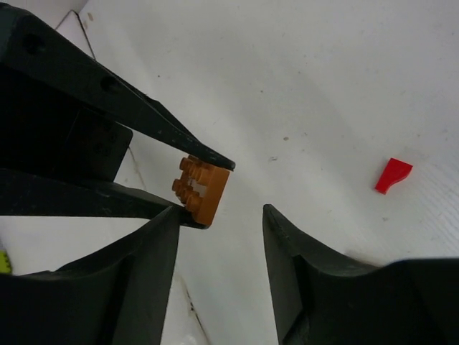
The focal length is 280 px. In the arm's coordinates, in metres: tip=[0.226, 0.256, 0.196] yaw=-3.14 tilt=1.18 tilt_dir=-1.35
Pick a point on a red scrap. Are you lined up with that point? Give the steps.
Red scrap: at (397, 170)
Where the gripper would land, going straight down: (305, 228)
Error right in the picture ~ 0.091 m
Error up in the picture ~ 0.046 m
Picture right, in the arm's axes = (cos(yaw), sin(yaw)) = (cos(-3.14), sin(-3.14)) = (-1.000, -0.002)
Picture up, in the arm's axes = (-sin(yaw), cos(yaw)) = (0.002, -1.000)
Move = error right * picture right + error up * picture up = 0.091 * (-1.000, -0.002) + 0.046 * (0.002, -1.000) = (-0.091, -0.046) m
Target = tip + move = (0.226, 0.256) + (-0.091, -0.046) = (0.135, 0.210) m
Distance to move = sqrt((-0.091)**2 + (-0.046)**2) = 0.102 m
Lined up (within 0.02 m)? 0.102 >= 0.02, so no
